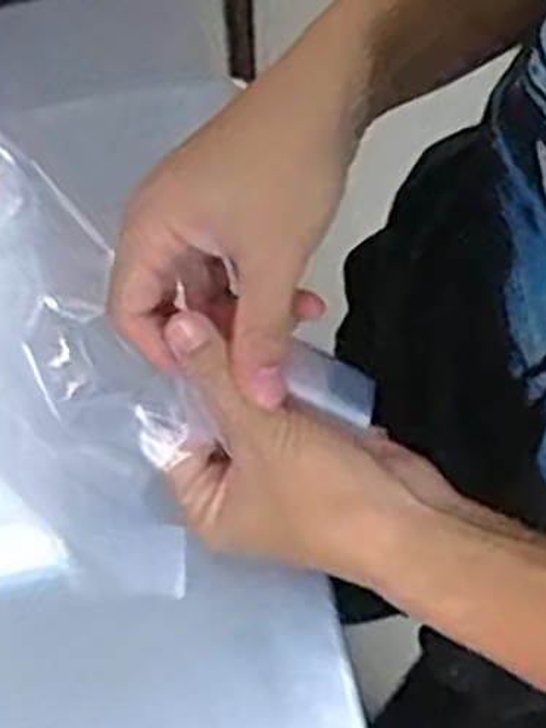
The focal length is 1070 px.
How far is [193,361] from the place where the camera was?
15.86 inches

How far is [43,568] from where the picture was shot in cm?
48.2

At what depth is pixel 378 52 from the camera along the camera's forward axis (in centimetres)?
39.9

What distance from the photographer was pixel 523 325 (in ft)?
1.281

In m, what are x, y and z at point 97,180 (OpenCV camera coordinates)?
(-0.097, -0.102, 0.586)

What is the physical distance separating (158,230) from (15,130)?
19.7cm

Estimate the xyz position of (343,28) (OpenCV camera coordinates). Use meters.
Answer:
(0.027, -0.126, 0.398)

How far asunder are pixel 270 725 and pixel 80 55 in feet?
1.187

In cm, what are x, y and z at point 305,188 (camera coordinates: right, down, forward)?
(1.2, -6.4, 38.9)

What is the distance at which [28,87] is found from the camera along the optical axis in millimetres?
570

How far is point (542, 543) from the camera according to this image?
39.4cm

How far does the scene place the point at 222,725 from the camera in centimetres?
48.1

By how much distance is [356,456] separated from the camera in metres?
0.407

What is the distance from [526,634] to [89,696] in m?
0.205

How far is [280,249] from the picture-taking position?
393 millimetres
